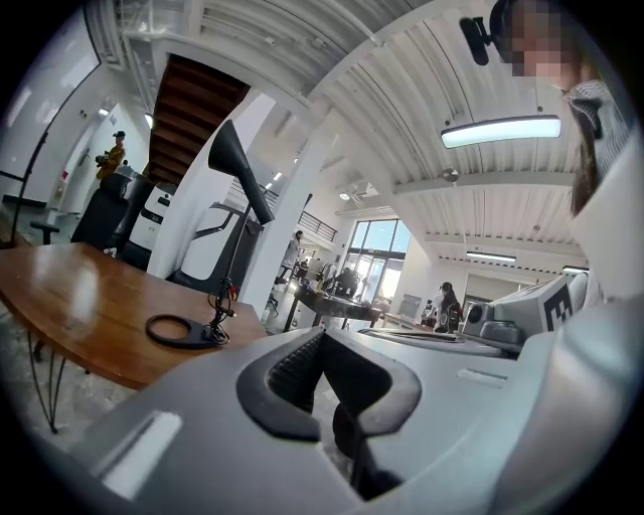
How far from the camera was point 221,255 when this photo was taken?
4.496 feet

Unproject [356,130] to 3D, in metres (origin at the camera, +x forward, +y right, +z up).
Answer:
(1.624, 0.451, 1.643)

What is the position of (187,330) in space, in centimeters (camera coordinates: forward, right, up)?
(34.2, -40.6, -22.6)

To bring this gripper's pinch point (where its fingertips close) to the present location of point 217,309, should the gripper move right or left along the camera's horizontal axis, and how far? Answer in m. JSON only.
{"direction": "left", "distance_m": 0.299}

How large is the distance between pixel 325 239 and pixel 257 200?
21.569 feet

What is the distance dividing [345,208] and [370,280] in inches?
145.18

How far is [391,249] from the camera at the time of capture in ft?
20.490

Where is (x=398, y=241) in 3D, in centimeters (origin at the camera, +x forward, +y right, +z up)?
(611.4, 330.4, 60.1)

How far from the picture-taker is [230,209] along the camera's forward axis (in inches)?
55.01

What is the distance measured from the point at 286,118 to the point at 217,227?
200.82 inches

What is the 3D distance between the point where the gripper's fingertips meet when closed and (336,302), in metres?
1.291

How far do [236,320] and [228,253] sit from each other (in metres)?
1.066

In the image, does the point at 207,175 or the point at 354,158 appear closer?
the point at 207,175

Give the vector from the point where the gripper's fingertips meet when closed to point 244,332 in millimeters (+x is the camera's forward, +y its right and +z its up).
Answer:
(390, -302, -236)

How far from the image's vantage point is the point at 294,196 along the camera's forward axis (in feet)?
4.220

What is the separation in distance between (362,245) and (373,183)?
16.815 ft

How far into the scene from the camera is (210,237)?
4.314 ft

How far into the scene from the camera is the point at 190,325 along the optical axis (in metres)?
0.349

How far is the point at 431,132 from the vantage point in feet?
4.034

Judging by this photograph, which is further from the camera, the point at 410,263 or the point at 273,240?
the point at 410,263

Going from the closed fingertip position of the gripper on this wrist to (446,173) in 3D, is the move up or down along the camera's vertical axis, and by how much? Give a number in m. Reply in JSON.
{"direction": "up", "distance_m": 0.992}

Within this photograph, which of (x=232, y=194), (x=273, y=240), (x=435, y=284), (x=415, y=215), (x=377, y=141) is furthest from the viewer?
(x=232, y=194)

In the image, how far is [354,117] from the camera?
143.5 cm

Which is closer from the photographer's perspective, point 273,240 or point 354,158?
point 273,240

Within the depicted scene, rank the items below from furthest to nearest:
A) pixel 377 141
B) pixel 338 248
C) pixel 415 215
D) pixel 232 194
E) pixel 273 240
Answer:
pixel 338 248 > pixel 232 194 > pixel 415 215 > pixel 377 141 > pixel 273 240

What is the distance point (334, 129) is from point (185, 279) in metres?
2.290

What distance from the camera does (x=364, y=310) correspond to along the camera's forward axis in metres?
1.592
